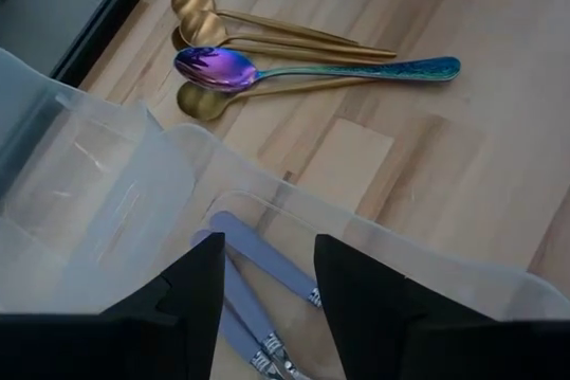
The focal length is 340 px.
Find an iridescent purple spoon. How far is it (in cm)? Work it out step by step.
Location: (215, 68)
Endpoints: (175, 67), (450, 79)
Size in the image = sqrt((450 - 175)^2 + (79 - 67)^2) = 275 px
Physical size ≈ 19.8 cm
Distance from the camera = focal length * physical size / size in the image = 340 * 19.8 / 275 = 24.5 cm
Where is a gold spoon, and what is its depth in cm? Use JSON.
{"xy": [203, 104], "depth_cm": 27.1}
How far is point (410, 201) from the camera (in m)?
0.214
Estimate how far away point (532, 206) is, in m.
0.193
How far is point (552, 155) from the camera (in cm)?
19.7
